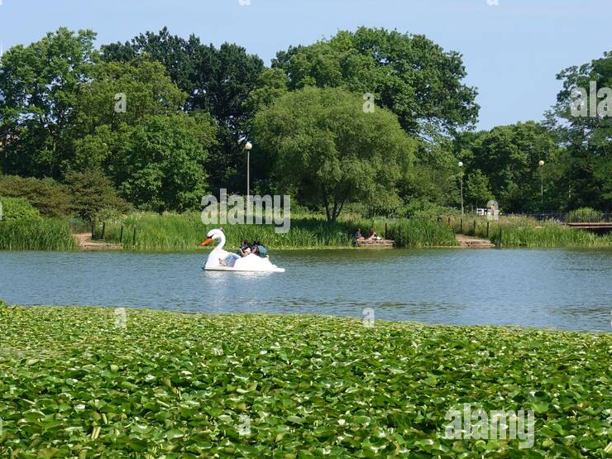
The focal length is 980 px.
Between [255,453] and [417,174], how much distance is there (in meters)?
61.4

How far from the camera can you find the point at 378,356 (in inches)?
494

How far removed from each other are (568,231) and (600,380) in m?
51.2

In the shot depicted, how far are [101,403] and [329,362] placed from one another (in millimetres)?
3572

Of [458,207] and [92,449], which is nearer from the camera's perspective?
[92,449]

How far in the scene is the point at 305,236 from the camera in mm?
53824

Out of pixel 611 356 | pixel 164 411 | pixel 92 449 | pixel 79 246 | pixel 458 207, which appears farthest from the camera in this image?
pixel 458 207

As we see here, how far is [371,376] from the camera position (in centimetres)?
1094

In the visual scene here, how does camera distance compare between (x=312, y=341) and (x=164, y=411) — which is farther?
(x=312, y=341)

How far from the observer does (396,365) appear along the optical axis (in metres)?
11.7

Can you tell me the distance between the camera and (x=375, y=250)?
170 feet

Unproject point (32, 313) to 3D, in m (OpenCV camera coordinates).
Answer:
(-5.18, 1.58, 18.19)

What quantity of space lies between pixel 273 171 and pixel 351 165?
23.3 feet

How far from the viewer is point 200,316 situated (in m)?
18.4

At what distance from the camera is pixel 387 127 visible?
2335 inches

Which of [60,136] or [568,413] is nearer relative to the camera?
[568,413]

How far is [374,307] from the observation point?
22.7 metres

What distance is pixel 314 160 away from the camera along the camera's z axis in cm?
5764

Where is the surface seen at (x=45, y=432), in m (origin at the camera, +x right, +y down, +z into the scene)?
(-2.17, 1.69, 7.99)

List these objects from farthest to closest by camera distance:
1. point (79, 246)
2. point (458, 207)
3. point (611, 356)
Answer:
point (458, 207)
point (79, 246)
point (611, 356)

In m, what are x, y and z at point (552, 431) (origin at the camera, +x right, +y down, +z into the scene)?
(2.10, 1.73, 8.45)

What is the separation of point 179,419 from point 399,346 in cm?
534

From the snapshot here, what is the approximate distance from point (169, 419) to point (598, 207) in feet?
213
